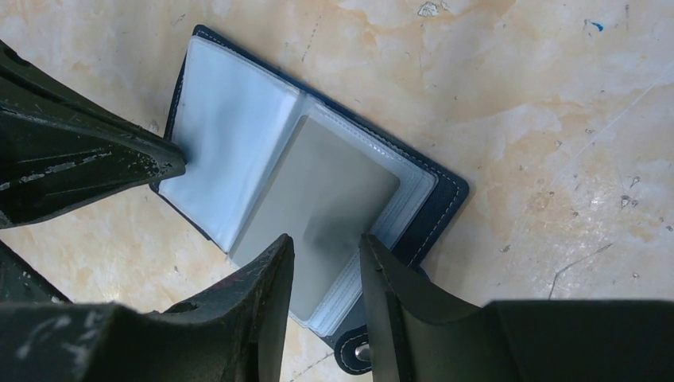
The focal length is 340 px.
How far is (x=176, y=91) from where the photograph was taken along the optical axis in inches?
7.56

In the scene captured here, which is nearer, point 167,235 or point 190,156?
point 190,156

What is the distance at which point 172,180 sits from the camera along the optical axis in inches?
7.92

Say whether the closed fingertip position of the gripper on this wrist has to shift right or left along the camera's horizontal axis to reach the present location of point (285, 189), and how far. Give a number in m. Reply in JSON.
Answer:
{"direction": "left", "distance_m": 0.021}

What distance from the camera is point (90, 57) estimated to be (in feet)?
0.748

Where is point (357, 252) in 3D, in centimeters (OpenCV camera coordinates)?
(0.9, 2.7, 15.7)

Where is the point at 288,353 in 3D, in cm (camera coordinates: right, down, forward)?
(-2.7, 8.8, 18.8)

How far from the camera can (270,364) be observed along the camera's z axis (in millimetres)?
92

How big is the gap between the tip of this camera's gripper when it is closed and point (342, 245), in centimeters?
1.3

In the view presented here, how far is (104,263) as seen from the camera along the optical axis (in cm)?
24.9

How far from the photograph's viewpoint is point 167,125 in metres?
0.200

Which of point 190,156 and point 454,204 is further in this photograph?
point 190,156

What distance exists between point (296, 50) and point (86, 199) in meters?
0.128

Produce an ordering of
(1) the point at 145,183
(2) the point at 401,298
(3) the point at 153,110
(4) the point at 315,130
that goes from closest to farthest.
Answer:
(2) the point at 401,298
(4) the point at 315,130
(1) the point at 145,183
(3) the point at 153,110

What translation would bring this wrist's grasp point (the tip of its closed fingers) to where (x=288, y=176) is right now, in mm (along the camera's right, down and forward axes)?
(-20, -29, 18)

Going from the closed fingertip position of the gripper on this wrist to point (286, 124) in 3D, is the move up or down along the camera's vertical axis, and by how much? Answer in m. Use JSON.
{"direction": "up", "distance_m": 0.053}

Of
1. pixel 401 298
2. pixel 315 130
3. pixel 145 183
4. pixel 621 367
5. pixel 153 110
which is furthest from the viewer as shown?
pixel 153 110

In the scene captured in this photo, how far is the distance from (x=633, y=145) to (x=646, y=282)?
0.157ft

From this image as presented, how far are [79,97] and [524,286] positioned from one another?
21.1 centimetres

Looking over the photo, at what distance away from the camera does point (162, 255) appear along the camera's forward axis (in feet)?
0.724

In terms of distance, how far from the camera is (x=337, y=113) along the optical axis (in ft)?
0.504

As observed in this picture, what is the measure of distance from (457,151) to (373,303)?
72 mm

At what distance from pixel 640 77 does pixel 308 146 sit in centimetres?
12.4

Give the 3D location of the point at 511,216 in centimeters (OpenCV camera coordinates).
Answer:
(6.8, 0.9, 13.4)

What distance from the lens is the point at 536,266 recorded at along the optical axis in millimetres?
132

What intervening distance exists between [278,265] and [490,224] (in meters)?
0.086

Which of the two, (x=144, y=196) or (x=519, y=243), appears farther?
(x=144, y=196)
